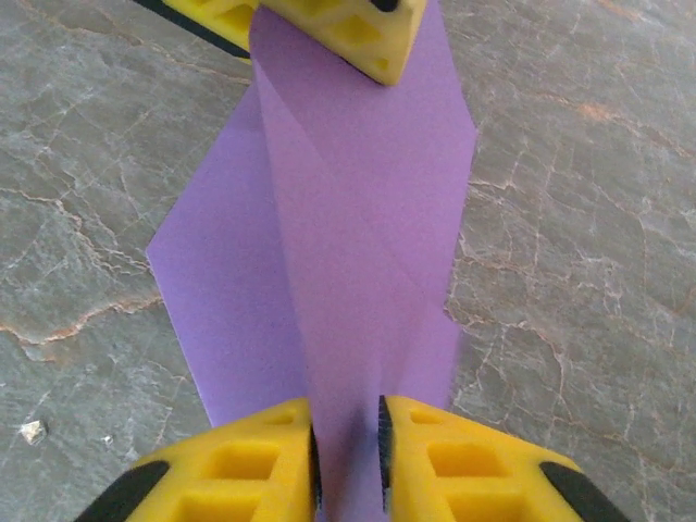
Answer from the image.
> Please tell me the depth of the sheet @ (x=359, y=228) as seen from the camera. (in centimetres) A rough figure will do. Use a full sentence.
The z-distance from the camera to the sheet @ (x=359, y=228) is 11 centimetres.
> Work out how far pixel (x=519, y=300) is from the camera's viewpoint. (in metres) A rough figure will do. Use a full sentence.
The estimated depth of pixel (x=519, y=300) from the camera is 0.15 metres.
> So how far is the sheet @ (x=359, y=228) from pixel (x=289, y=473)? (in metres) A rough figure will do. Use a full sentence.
Going straight from the sheet @ (x=359, y=228) to pixel (x=289, y=473) covers 0.06 metres.
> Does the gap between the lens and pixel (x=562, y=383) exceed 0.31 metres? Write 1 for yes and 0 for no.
0
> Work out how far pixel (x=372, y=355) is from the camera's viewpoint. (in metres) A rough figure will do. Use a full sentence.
From the lens, pixel (x=372, y=355) is about 0.10 metres away.
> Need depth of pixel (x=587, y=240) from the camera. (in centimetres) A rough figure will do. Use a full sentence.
Pixel (x=587, y=240) lies at roughly 17 centimetres from the camera.
